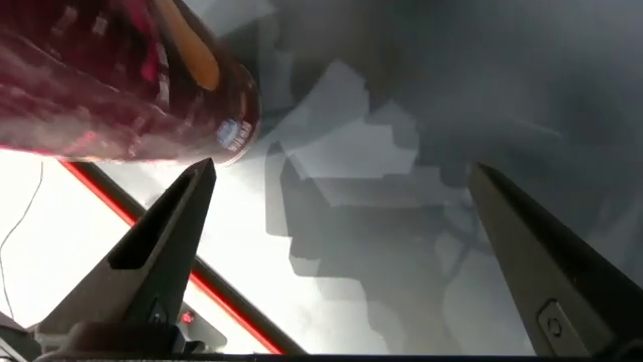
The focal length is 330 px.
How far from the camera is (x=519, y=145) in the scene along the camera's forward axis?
0.633 feet

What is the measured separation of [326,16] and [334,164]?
0.300 feet

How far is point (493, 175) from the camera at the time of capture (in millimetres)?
110

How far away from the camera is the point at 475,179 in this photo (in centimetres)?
11.9

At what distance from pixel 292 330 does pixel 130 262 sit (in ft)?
0.42

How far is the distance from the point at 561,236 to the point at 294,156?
0.448 feet

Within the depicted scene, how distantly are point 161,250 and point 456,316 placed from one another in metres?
0.17

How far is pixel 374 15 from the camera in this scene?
0.662 feet

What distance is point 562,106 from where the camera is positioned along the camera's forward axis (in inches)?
7.59

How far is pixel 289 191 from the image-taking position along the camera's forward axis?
7.59 inches

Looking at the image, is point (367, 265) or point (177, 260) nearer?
point (177, 260)

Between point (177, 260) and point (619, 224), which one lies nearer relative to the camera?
point (177, 260)

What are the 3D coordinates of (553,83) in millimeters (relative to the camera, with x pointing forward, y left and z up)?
(194, -136, 58)

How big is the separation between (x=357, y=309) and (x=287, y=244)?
0.174 ft

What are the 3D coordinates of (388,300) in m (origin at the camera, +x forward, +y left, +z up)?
(0.187, -0.038, -0.066)

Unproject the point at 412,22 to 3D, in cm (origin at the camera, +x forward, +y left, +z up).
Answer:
(20.1, -5.6, 9.7)

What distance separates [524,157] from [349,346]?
0.15 metres

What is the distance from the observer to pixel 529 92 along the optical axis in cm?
19.5

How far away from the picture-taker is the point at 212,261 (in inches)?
7.48

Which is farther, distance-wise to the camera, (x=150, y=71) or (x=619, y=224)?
(x=619, y=224)

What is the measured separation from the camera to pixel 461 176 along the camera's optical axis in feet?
0.63
